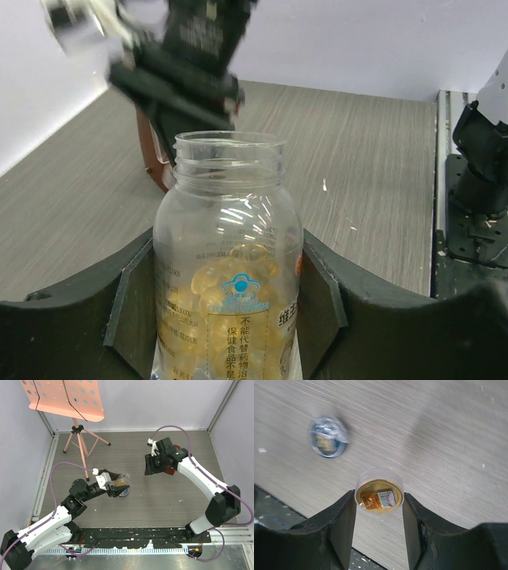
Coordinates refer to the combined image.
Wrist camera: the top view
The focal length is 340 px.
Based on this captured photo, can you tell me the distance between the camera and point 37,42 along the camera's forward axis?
0.633 m

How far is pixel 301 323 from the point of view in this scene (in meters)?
0.115

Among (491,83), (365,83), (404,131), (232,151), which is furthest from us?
(365,83)

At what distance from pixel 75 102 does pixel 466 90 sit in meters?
0.814

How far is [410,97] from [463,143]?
34.1 centimetres

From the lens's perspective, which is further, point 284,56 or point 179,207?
point 284,56

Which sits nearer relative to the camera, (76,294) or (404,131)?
(76,294)

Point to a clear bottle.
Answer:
(229, 261)

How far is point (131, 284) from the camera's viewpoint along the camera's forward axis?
0.289 feet

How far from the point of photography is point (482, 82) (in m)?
0.671

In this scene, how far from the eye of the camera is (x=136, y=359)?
94 millimetres

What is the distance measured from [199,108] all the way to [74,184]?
410 millimetres

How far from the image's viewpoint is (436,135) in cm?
61.2

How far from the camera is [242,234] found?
9.7 cm

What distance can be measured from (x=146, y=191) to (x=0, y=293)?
239 millimetres

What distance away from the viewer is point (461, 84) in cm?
68.5

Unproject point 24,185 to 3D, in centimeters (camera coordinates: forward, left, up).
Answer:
(56.9, 39.9, 0.8)

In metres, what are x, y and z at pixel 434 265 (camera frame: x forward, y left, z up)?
(0.432, -0.220, -0.093)
